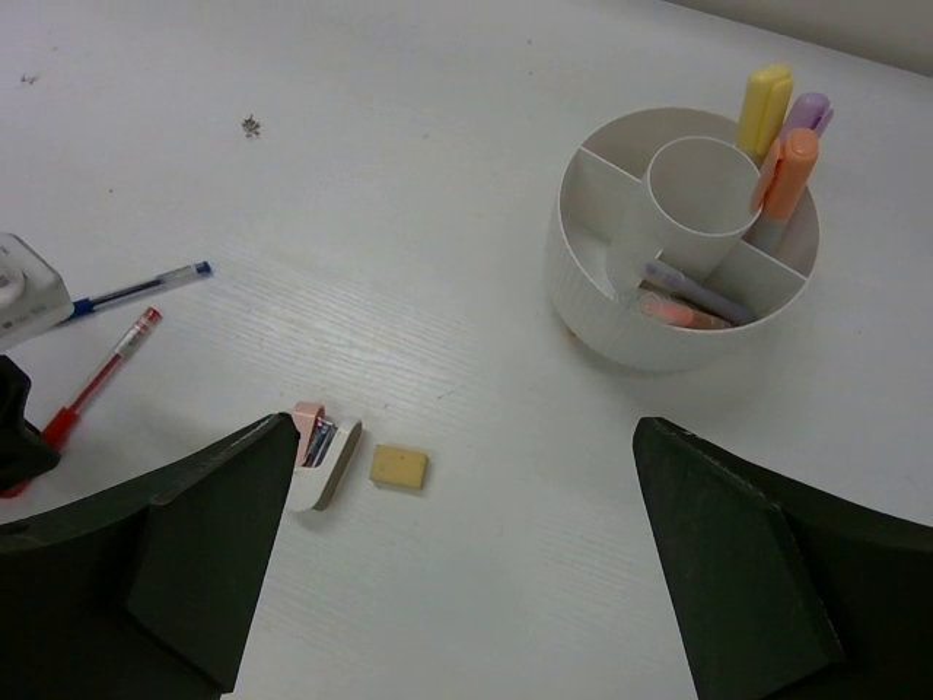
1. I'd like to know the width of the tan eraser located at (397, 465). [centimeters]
About 2.2 centimeters across.
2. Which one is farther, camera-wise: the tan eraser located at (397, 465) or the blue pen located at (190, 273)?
My answer is the blue pen.
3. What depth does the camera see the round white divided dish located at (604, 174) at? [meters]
0.324 meters, roughly.
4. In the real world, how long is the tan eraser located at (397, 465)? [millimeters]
Looks like 33 millimeters.
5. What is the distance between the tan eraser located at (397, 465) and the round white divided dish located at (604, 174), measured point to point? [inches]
Roughly 8.3 inches.
